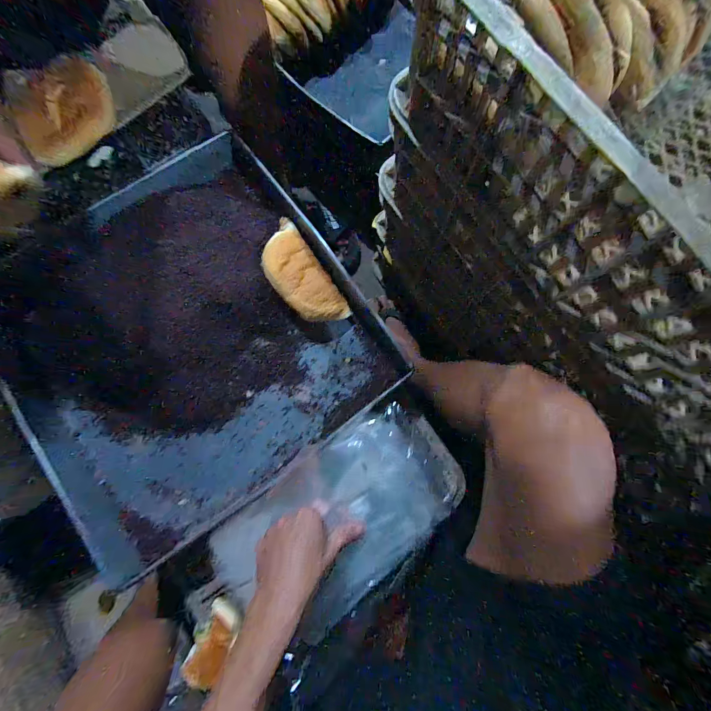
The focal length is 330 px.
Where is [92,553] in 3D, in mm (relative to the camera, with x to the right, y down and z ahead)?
(-321, 241, 401)

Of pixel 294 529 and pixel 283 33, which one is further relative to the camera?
pixel 283 33

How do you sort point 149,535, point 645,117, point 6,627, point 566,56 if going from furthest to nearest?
point 149,535 → point 645,117 → point 6,627 → point 566,56

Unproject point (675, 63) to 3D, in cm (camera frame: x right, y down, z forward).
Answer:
(31.4, -28.7, 32.5)

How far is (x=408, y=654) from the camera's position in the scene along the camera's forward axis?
34.3 centimetres

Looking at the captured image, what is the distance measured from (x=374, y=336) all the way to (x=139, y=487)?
38.7 cm

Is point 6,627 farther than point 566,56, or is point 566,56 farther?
point 6,627

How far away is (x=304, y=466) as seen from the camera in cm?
46.1

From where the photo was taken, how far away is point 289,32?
0.62m

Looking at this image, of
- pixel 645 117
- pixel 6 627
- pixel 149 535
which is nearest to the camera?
pixel 6 627

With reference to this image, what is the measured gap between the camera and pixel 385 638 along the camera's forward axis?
1.168ft

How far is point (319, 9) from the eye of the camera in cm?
61.3

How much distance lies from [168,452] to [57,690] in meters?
0.24

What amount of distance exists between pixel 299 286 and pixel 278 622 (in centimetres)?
37.7

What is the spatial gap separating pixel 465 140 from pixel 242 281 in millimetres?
389

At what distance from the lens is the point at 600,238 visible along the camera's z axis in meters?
0.26

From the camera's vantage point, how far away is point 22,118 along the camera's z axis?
0.41 m

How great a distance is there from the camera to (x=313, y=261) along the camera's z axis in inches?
18.84

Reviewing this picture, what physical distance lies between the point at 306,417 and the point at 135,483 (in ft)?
0.79

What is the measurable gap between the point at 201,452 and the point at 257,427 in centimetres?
8.5

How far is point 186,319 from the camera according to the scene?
0.50 m

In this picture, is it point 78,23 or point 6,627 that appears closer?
point 6,627

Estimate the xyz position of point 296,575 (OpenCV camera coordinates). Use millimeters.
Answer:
(-59, 219, 328)
